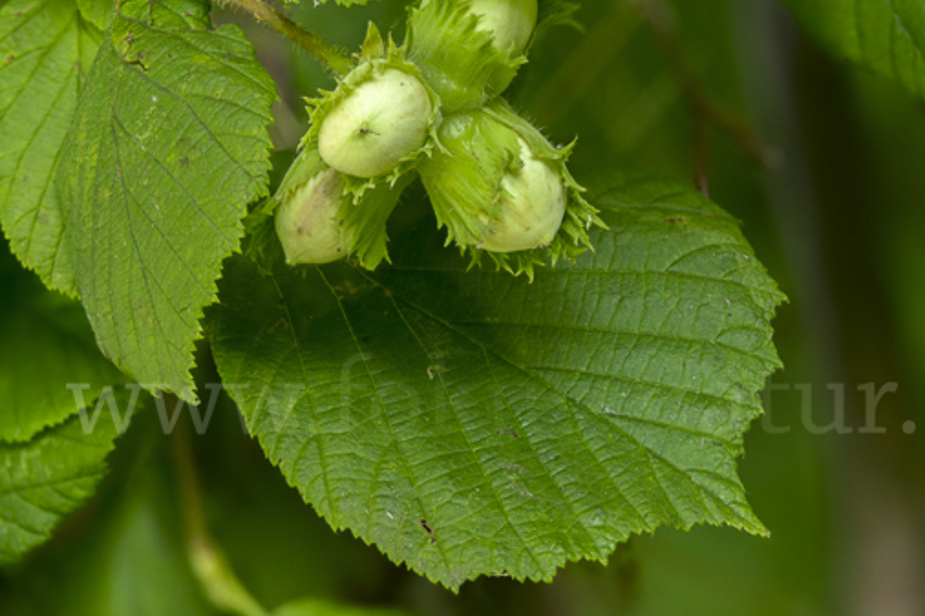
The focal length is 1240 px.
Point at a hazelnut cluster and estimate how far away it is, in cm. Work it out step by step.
Location: (437, 138)
Edges: (291, 262), (554, 2)
Apparent size = √((554 − 291)² + (262 − 2)²) = 370 px
Real size ≈ 4.9 cm
Distance from the camera = focal length × real size ÷ apparent size = 1240 × 4.9 ÷ 370 = 16.4 cm
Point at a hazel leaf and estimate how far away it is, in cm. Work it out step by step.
Location: (512, 388)
Edges: (244, 410), (776, 361)
Apparent size = √((776 − 244)² + (410 − 361)²) = 534 px
Real size ≈ 8.3 cm
Distance from the camera = focal length × real size ÷ apparent size = 1240 × 8.3 ÷ 534 = 19.3 cm
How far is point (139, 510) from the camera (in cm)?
25.9
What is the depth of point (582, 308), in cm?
20.1
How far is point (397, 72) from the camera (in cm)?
15.7
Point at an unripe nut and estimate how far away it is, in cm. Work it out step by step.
Location: (375, 125)
Edges: (328, 163), (423, 86)
Apparent size = √((423 − 328)² + (163 − 86)²) = 122 px
Real size ≈ 1.5 cm
Distance from the camera = focal length × real size ÷ apparent size = 1240 × 1.5 ÷ 122 = 15.2 cm
